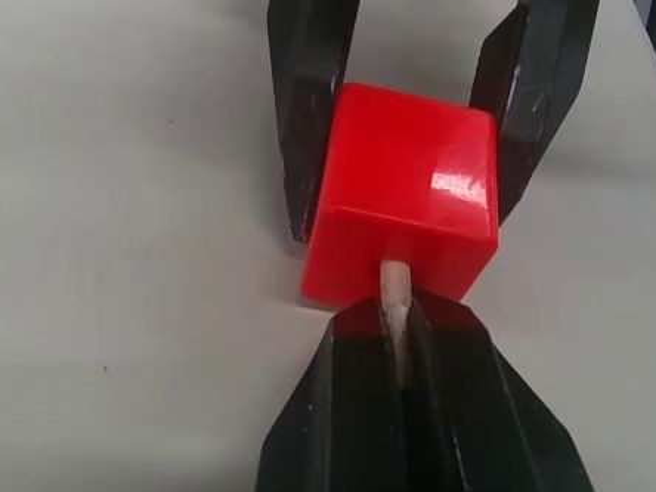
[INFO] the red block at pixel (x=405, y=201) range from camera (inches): 3.7
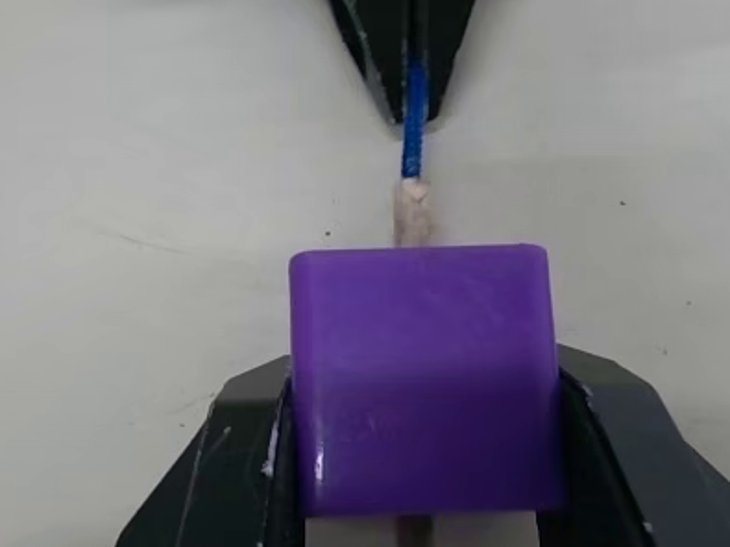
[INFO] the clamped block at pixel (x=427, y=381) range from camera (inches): 3.0
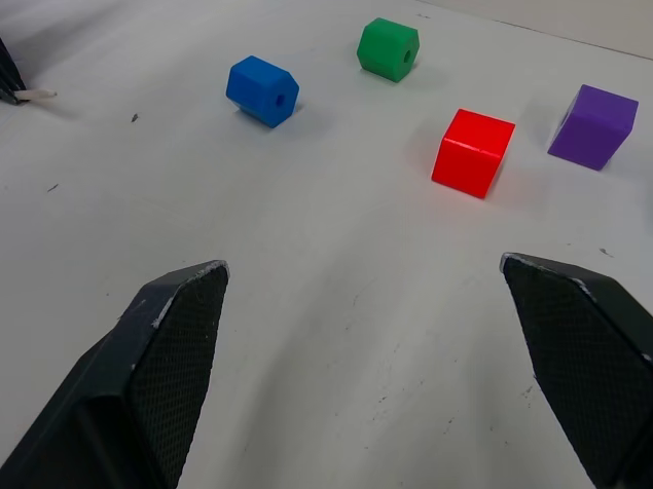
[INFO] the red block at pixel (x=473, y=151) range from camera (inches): 7.3
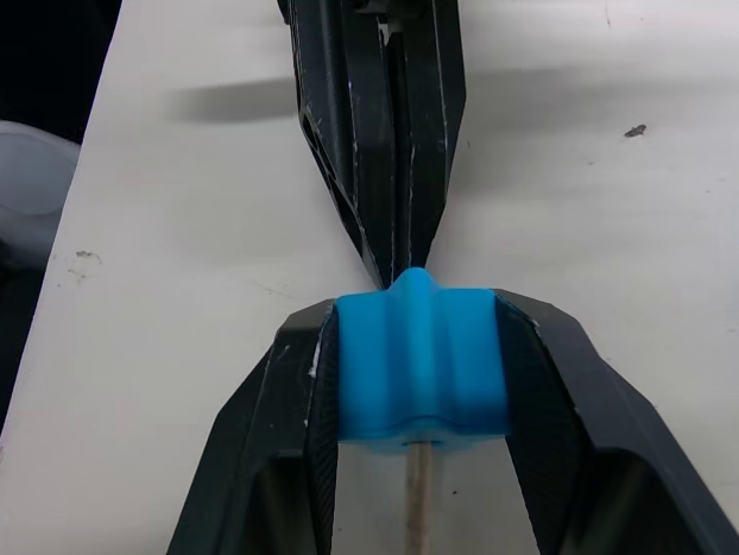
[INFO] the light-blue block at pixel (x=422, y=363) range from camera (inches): 3.0
